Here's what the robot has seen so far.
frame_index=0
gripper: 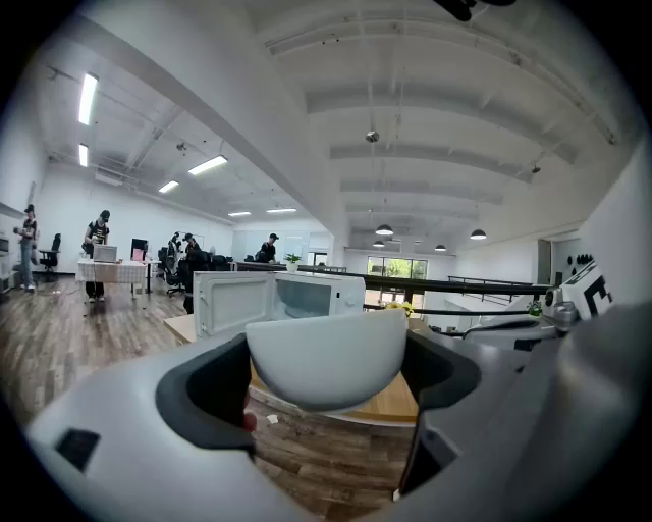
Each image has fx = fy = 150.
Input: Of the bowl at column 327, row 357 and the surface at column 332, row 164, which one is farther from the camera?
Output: The surface at column 332, row 164.
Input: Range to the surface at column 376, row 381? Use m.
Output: 0.07 m.
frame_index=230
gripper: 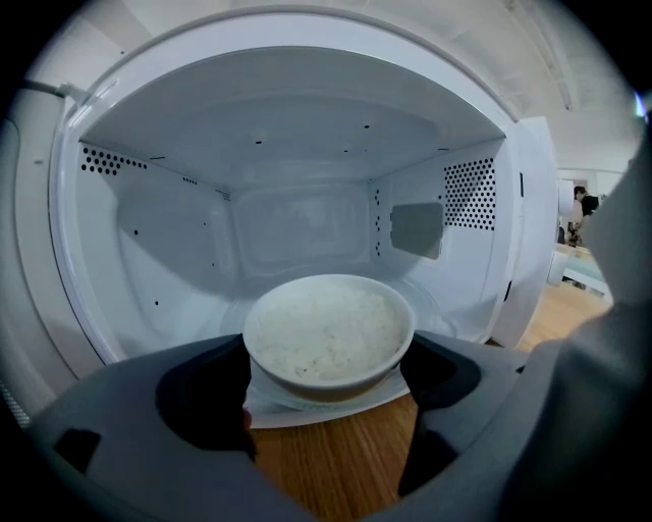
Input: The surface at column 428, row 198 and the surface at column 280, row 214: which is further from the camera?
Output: The surface at column 280, row 214.
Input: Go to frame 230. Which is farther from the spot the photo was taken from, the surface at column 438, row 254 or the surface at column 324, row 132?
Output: The surface at column 438, row 254.
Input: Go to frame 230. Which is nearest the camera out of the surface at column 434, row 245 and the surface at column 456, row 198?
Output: The surface at column 456, row 198.
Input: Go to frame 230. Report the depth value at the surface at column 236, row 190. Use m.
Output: 0.24 m.
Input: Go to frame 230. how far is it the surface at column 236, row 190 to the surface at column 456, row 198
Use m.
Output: 0.32 m.
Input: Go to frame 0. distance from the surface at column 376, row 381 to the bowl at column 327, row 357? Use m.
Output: 0.04 m.
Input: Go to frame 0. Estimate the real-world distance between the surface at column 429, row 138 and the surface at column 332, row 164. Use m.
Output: 2.30 m.
